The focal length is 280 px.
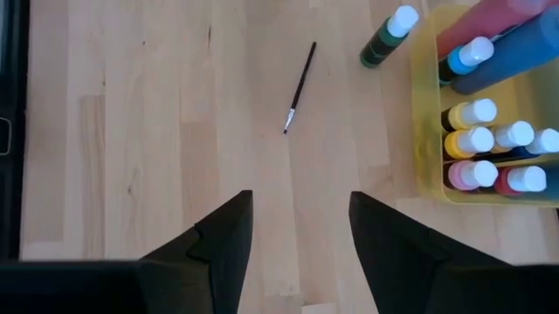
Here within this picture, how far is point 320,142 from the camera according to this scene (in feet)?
1.267

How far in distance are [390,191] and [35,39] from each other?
0.513 metres

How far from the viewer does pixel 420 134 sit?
0.382 metres

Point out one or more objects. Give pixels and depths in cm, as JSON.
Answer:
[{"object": "thin dark brush", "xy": [300, 86], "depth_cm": 39.2}]

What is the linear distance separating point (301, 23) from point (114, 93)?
27.3 cm

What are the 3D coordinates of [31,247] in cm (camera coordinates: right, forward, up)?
(-29.3, 33.5, -10.9)

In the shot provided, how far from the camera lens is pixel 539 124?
16.31 inches

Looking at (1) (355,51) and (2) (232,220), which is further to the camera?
(1) (355,51)

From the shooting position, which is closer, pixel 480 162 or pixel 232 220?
pixel 232 220

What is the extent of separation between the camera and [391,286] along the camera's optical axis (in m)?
0.075

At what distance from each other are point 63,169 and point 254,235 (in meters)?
0.252

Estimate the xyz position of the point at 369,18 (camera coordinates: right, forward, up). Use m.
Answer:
(0.135, 0.419, 0.203)

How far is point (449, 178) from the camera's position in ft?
1.079

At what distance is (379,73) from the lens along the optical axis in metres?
0.409

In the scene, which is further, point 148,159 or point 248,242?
point 148,159

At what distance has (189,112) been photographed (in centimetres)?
37.5

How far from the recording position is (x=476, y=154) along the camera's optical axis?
0.342 m

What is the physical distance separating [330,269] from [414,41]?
13.36 inches
